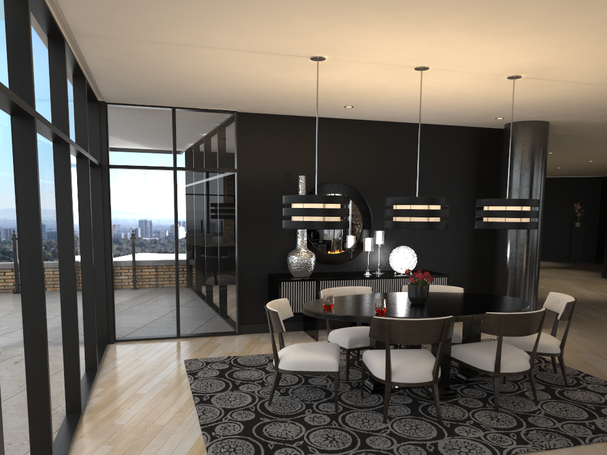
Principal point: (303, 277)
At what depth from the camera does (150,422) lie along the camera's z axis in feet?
12.7

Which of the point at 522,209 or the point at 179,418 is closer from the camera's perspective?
the point at 179,418

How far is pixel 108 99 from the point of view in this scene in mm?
5653

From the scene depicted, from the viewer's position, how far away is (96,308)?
5.48 meters

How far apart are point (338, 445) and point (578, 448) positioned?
1.61m

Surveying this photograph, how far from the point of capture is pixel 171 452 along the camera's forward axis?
338cm

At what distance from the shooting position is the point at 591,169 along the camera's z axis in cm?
1381

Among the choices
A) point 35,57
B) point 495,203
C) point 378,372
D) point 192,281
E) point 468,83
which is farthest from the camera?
point 192,281

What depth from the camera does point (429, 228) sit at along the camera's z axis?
4.22 meters

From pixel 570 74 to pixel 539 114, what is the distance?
1925 mm

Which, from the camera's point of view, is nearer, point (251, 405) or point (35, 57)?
point (35, 57)

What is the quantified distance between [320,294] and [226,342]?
175cm

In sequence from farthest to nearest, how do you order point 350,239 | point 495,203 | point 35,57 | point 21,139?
point 350,239 > point 495,203 > point 35,57 > point 21,139

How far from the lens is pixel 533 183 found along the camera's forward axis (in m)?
6.78

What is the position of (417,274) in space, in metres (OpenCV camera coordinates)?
(0.97, -0.03, 4.44)

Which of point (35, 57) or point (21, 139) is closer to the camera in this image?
point (21, 139)

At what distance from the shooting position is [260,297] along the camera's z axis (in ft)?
21.8

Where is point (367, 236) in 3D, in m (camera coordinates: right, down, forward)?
(0.85, -0.55, 6.93)

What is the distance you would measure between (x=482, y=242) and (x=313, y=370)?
14.5ft

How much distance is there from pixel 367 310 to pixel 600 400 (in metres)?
2.11

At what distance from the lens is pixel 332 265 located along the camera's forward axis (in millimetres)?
6843

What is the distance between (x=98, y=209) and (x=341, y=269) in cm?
307

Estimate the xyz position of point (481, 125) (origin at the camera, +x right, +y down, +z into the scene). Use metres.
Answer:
(2.43, -2.07, 7.14)
